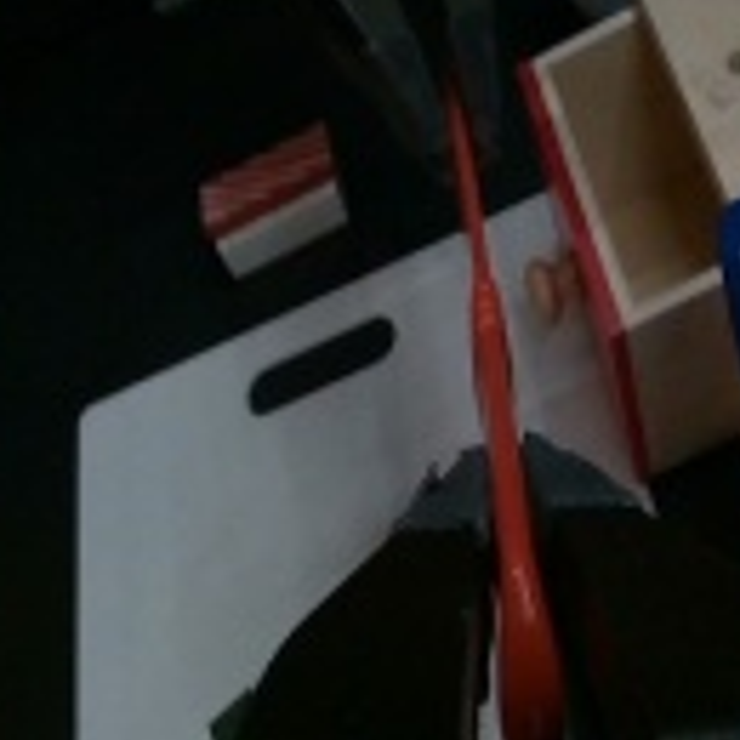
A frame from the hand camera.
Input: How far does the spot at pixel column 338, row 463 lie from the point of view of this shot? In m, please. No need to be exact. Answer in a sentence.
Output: From where the picture was taken, the spot at pixel column 338, row 463 is about 0.41 metres away.
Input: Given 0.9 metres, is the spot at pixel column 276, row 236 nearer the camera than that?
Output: yes
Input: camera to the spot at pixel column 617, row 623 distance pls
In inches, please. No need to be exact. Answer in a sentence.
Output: The distance between the lens and the spot at pixel column 617, row 623 is 3 inches.
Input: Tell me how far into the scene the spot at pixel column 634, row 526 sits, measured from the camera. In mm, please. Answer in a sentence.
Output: The z-distance from the camera to the spot at pixel column 634, row 526 is 104 millimetres.
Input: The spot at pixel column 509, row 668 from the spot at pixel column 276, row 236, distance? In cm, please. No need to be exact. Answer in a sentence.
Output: The spot at pixel column 276, row 236 lies at a distance from the spot at pixel column 509, row 668 of about 37 centimetres.
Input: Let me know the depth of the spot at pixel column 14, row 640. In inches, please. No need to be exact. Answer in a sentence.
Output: In this image, the depth of the spot at pixel column 14, row 640 is roughly 17 inches.
